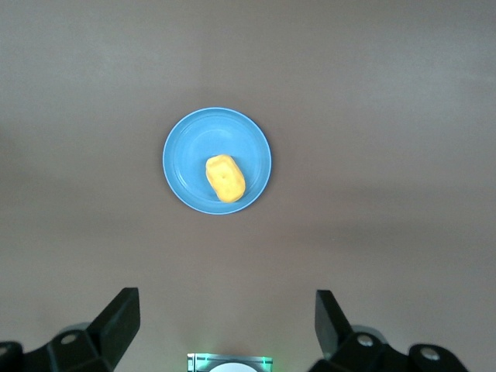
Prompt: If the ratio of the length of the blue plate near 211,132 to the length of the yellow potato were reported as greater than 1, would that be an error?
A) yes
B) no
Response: B)

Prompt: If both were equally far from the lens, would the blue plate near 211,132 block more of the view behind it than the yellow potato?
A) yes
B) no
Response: A)

